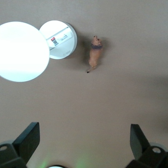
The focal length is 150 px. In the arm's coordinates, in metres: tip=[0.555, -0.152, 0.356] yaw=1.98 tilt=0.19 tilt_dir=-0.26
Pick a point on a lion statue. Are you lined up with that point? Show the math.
Lion statue: at (94, 52)
Spot straight below the gripper: (104, 67)
Gap right in the image ≈ -0.024 m
Gap up in the image ≈ 0.055 m
Image right, in the arm's axes = (cos(yaw), sin(yaw)) = (cos(1.98), sin(1.98)) = (-0.398, 0.917)
Image up, in the arm's axes = (-sin(yaw), cos(yaw)) = (-0.917, -0.398)
Move = gap right × image right + gap up × image up = -0.024 × (-0.398, 0.917) + 0.055 × (-0.917, -0.398) = (-0.041, -0.044) m
Goal = tip + move = (0.555, -0.152) + (-0.041, -0.044) = (0.514, -0.196) m
Distance to move = √((-0.041)² + (-0.044)²) = 0.060 m
Lined up (within 0.02 m)? 0.060 ≥ 0.02, so no
